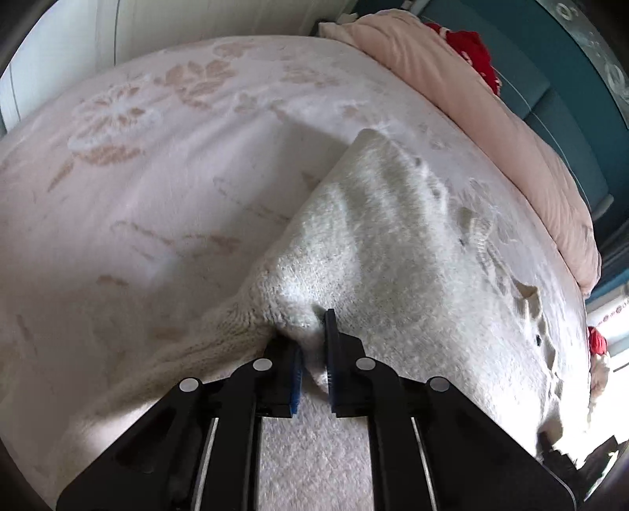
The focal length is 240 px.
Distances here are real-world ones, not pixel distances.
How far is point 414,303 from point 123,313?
7.15 inches

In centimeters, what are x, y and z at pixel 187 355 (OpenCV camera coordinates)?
(-6.0, 4.7, 9.6)

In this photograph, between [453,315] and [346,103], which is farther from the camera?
[346,103]

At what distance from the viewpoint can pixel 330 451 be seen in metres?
0.097

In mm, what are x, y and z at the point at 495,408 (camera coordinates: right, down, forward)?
(182, 153, 153)

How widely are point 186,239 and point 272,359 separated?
78mm

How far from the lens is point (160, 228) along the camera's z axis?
111 millimetres

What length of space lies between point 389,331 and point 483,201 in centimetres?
32.6

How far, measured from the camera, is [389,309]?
0.504 ft

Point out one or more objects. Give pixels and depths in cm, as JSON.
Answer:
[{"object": "pink duvet roll", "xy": [491, 117], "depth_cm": 48.0}, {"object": "pale pink floral cover", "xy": [157, 157], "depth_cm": 12.7}, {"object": "cream fuzzy knit garment", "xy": [377, 251], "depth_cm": 16.3}]

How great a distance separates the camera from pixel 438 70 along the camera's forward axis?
0.466m

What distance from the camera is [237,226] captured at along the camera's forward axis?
135mm

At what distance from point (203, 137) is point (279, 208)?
0.265 feet

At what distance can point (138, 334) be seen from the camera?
87mm

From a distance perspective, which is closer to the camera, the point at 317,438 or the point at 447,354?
the point at 317,438

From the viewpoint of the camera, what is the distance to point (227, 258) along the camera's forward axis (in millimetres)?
124

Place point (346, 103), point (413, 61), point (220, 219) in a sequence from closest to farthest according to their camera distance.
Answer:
point (220, 219) → point (346, 103) → point (413, 61)

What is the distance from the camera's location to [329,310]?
12.3cm
